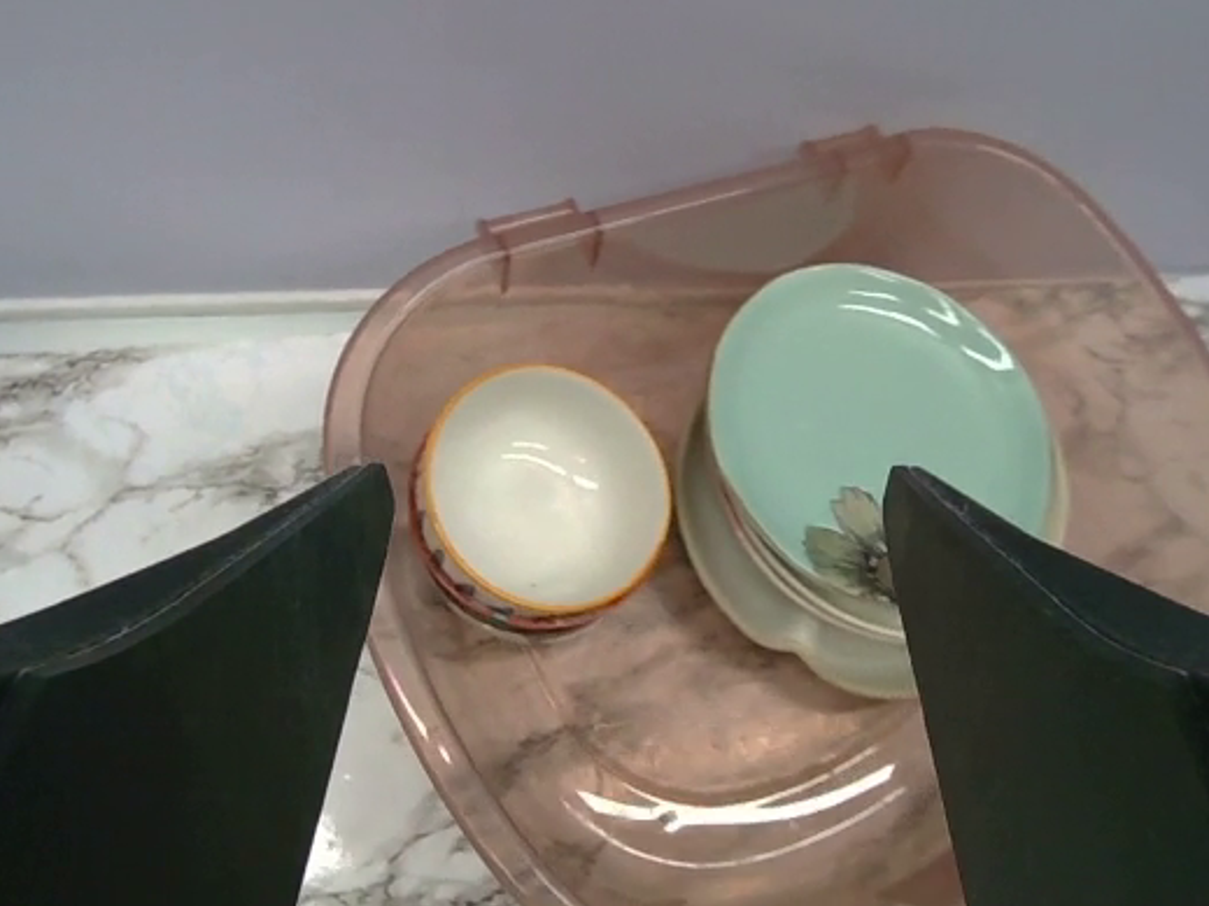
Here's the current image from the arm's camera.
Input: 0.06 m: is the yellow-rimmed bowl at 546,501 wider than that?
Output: Yes.
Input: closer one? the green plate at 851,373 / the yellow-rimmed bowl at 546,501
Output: The yellow-rimmed bowl.
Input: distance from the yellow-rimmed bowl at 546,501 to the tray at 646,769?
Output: 15.3 cm.
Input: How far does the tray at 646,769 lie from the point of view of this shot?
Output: 45.3 cm.
